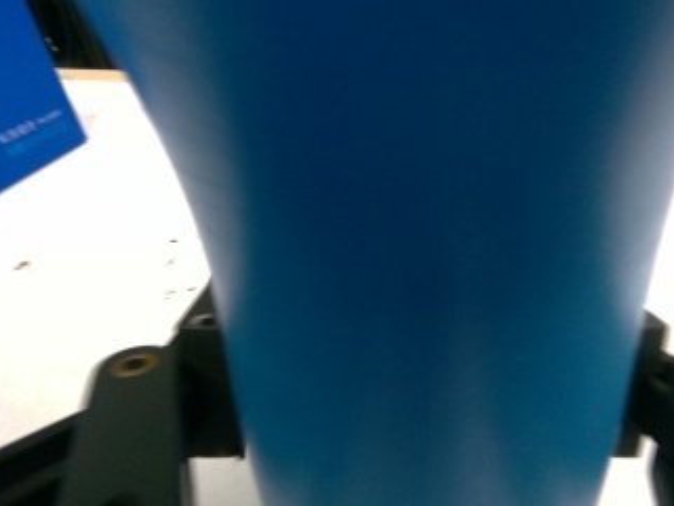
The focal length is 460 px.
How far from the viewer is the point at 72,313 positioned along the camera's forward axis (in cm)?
20.3

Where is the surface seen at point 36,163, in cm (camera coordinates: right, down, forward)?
(-20.4, -6.1, 31.8)

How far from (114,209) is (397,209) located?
0.855ft

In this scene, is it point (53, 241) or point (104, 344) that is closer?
point (104, 344)

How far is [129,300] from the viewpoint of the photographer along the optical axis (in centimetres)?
20.5

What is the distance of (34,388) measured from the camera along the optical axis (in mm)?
173

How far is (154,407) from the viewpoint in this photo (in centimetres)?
6.3

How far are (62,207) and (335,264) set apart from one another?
28.2 cm

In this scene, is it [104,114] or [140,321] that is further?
[104,114]

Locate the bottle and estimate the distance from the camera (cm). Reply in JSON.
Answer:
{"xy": [437, 230], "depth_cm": 4.5}

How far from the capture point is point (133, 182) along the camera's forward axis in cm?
29.1

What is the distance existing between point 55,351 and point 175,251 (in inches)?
2.64

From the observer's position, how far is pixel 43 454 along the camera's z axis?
0.065 m

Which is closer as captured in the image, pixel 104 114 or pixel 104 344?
pixel 104 344

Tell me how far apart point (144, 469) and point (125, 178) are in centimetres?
27.9

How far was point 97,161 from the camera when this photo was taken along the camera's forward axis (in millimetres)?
323

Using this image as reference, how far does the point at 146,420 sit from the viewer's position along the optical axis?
0.061 metres

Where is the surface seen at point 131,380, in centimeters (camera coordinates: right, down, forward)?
(-3.0, 1.9, 6.9)
